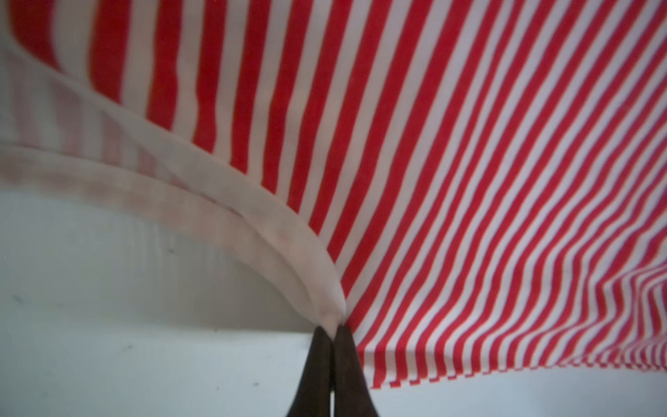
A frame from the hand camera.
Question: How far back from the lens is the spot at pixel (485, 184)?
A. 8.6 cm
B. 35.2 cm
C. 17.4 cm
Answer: A

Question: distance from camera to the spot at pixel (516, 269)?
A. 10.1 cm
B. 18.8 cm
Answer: A

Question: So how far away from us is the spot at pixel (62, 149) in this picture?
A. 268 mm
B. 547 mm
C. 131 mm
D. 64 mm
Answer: D

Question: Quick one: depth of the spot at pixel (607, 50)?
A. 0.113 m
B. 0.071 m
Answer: B

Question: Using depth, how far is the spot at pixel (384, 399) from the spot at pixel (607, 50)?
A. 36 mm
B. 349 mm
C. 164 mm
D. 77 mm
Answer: C

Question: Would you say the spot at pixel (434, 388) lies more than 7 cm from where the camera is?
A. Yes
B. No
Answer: A

